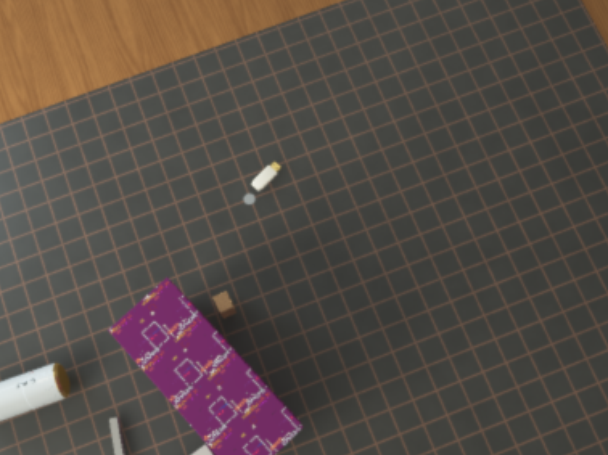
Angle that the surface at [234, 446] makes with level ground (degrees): 0
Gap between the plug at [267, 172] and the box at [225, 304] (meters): 0.176
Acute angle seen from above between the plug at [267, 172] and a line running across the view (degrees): 47
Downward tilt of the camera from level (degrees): 75
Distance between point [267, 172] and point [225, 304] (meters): 0.233
